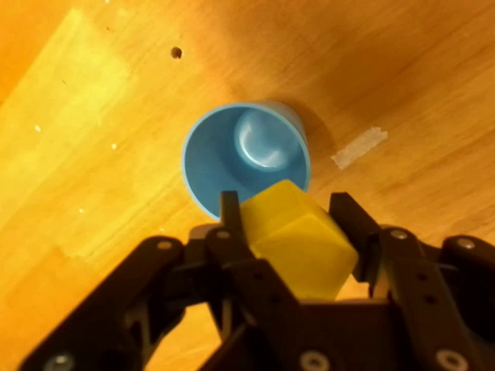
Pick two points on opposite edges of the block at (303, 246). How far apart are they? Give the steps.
Physical span ≈ 5.0 cm
Opposite edges: (254, 196), (342, 286)
Span in pixels = √((342 − 254)² + (286 − 196)²) = 126 px
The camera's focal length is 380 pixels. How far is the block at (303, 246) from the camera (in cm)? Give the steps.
Distance = focal length × physical span / span in pixels = 380 × 5.0 / 126 = 15.1 cm
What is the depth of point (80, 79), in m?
0.327
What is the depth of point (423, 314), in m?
0.081
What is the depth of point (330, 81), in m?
0.263
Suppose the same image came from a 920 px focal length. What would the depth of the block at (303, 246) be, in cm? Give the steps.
Distance = focal length × physical span / span in pixels = 920 × 5.0 / 126 = 36.5 cm
